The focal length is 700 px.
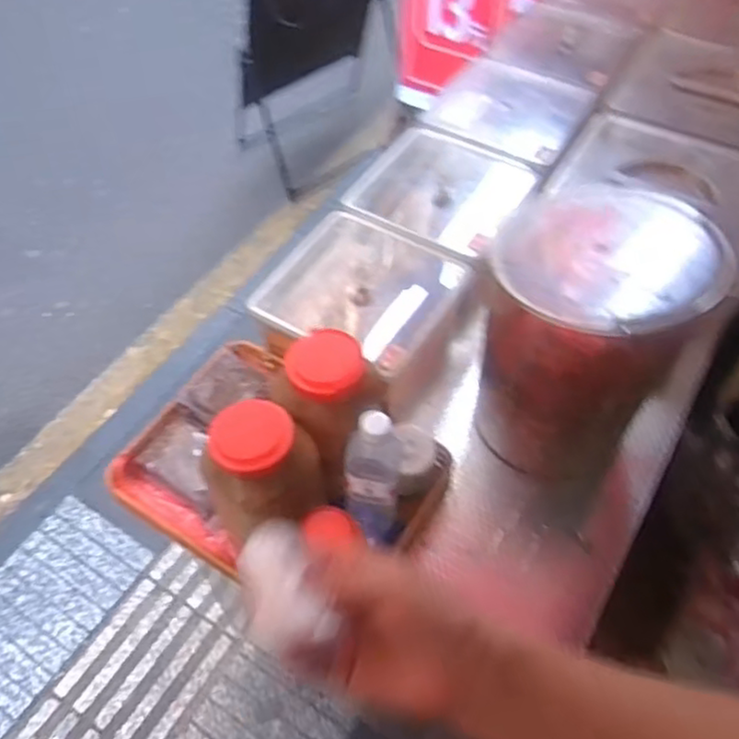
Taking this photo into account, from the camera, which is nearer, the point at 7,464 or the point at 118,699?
the point at 118,699

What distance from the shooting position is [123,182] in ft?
8.860

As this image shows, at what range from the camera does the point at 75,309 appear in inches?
92.15

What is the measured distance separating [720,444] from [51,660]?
4.661 ft

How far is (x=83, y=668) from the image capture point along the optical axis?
1.497 metres

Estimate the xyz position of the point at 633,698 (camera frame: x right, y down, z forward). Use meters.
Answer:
(0.128, 0.159, 0.344)

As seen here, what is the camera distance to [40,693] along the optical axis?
1.462 meters

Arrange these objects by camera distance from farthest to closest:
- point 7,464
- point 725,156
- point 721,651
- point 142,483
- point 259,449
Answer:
point 7,464
point 721,651
point 725,156
point 142,483
point 259,449

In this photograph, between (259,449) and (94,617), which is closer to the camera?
(259,449)

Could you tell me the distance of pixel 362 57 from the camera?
8.820 feet

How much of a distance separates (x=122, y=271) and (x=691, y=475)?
1935 millimetres

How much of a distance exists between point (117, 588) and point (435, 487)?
991mm

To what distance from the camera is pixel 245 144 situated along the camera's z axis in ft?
8.294

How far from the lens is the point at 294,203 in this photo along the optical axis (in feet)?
8.106

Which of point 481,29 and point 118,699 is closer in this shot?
point 118,699

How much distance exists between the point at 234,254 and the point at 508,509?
5.652 feet

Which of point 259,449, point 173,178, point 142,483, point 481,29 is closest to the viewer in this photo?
point 259,449

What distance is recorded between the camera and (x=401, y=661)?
0.332 meters

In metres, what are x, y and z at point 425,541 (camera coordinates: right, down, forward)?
(0.073, 0.224, 0.920)

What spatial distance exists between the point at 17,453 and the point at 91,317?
1.811ft

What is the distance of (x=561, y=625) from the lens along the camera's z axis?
34.83 inches

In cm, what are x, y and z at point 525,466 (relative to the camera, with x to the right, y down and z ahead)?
(20.8, 12.9, 94.1)

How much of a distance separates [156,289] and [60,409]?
54.7 centimetres
